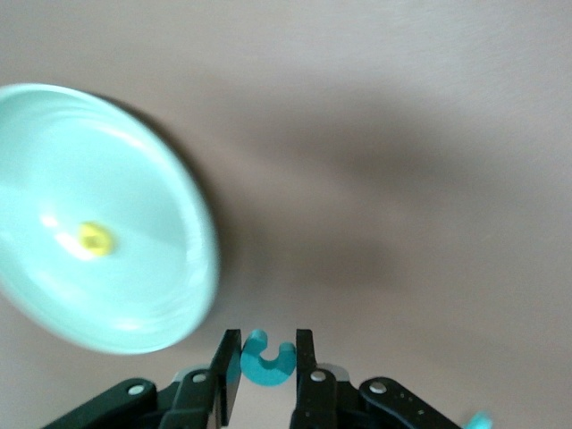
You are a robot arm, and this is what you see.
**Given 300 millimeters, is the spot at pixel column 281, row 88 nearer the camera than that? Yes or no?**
Yes.

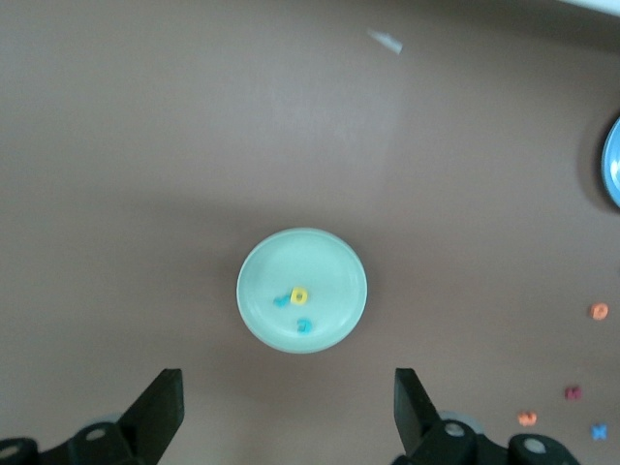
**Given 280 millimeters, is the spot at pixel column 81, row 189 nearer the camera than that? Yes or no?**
No.

